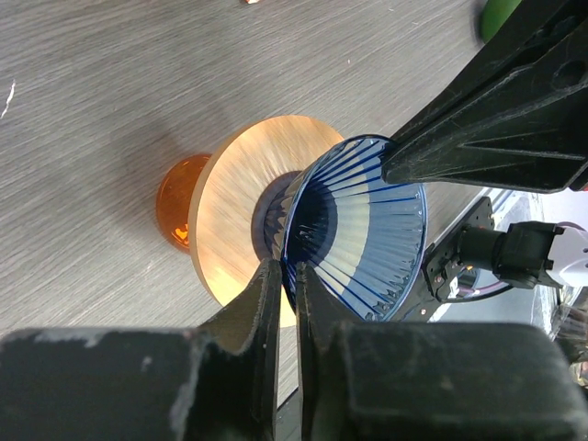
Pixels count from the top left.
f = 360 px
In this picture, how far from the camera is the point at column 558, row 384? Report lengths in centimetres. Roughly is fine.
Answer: about 3 cm
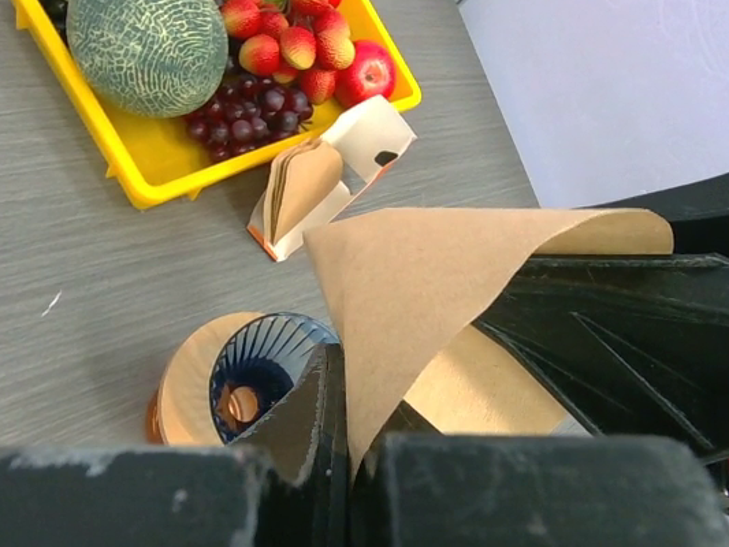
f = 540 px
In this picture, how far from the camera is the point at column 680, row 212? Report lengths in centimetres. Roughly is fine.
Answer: about 14 cm
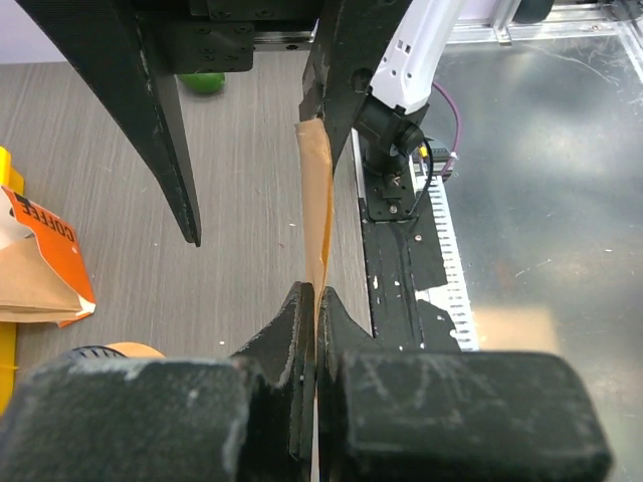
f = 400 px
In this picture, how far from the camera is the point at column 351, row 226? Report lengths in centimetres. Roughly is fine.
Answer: about 56 cm
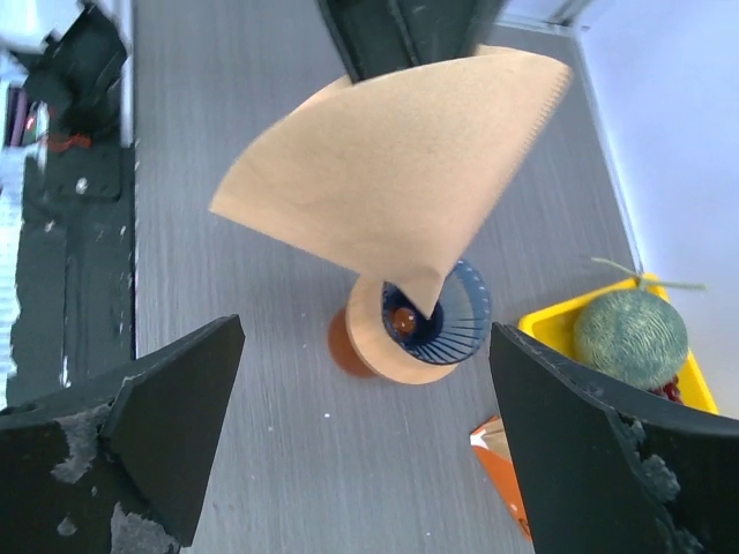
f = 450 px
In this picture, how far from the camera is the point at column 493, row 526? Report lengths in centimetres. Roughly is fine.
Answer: about 52 cm
